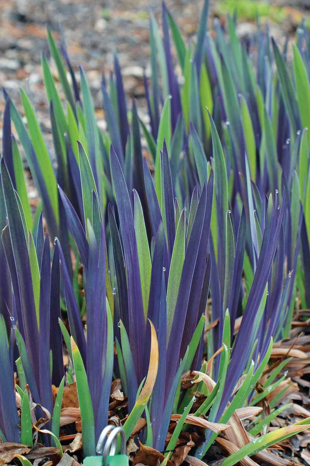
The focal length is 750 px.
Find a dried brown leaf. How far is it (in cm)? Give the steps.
Location: (201, 422)
Edge pixels: (171, 415), (228, 428)
Span in the image = √((228 - 171)² + (428 - 415)²) = 58 px
True span ≈ 6.7 cm
Depth = focal length × true span / span in the image = 750 × 6.7 / 58 = 86.6 cm
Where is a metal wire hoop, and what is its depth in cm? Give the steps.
Location: (111, 442)
Edge pixels: (102, 463), (119, 426)
Span in the image = √((119 - 102)² + (463 - 426)²) = 41 px
True span ≈ 4.1 cm
Depth = focal length × true span / span in the image = 750 × 4.1 / 41 = 75.0 cm
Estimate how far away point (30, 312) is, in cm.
85.7
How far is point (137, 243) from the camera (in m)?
0.869
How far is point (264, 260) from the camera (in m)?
0.856
